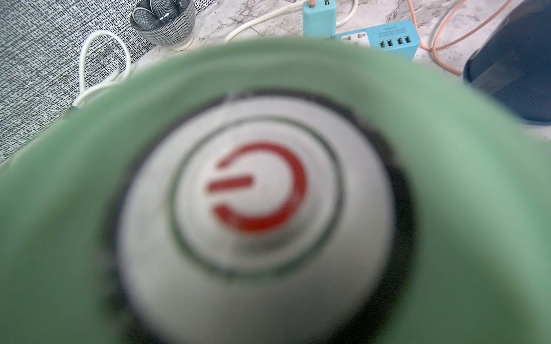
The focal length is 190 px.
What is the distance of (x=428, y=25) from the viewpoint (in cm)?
28.3

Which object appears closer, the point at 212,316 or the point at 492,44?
the point at 212,316

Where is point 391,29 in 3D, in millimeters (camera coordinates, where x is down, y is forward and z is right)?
(-175, 247, 141)

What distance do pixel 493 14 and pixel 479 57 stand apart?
0.771 ft

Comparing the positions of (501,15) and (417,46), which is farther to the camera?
(501,15)

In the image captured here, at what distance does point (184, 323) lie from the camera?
6.5 centimetres

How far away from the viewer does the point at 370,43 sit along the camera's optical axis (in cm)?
24.7

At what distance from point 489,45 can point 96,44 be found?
0.56 meters

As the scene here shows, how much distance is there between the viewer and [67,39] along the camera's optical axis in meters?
0.34

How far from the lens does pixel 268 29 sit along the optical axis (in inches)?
13.12

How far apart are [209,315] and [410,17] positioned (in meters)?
0.42

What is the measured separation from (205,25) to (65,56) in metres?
0.26

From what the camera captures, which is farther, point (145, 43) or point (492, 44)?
point (145, 43)

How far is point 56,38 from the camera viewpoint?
337 millimetres

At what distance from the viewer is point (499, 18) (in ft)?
0.88

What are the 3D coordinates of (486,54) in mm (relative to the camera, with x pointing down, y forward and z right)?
(-83, 140, 150)

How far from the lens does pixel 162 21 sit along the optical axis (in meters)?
0.34

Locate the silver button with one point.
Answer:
[256,208]
